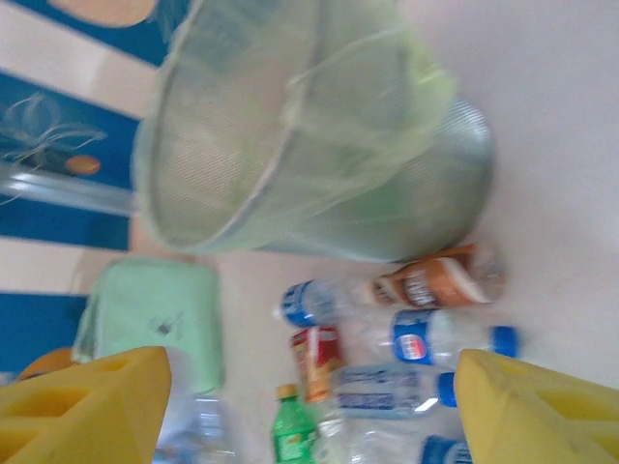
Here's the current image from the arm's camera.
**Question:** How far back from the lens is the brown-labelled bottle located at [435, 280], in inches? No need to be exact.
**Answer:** About 15 inches.

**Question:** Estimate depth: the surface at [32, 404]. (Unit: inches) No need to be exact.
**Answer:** About 3 inches.

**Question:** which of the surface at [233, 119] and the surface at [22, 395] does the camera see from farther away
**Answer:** The surface at [233, 119].

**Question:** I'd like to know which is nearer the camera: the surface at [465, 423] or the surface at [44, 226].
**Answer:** The surface at [465, 423].

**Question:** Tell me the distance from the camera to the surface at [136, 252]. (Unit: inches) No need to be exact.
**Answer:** About 35 inches.

